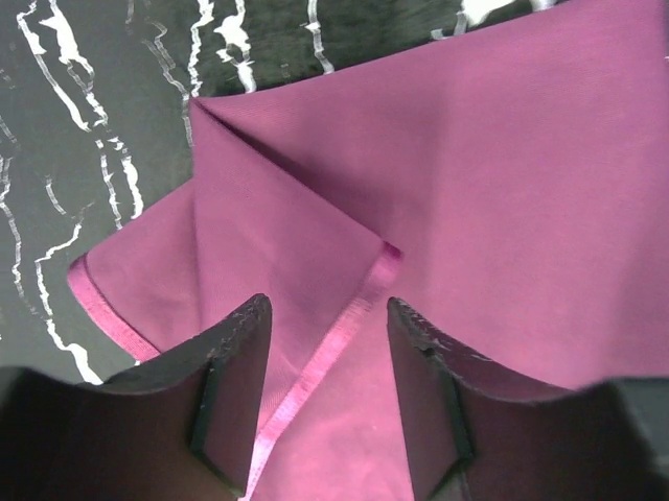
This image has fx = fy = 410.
Input: Say whether the arm needs to shift left or right to align with the fabric at x=496, y=156.
Output: right
Input: For this image, determine the depth of the fabric at x=496, y=156. Measure in mm. Number only.
Output: 150
